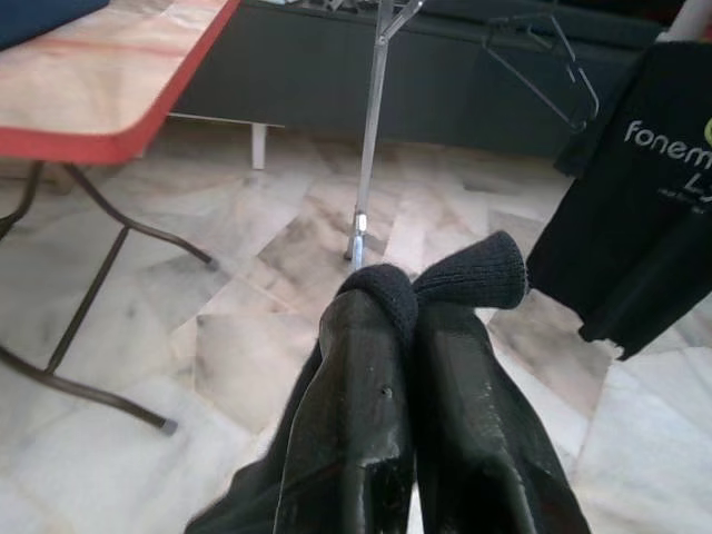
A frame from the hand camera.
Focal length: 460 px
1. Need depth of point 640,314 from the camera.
Depth: 0.948 m.
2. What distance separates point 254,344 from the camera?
Around 1.032 m.
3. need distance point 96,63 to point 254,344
approx 0.811 m
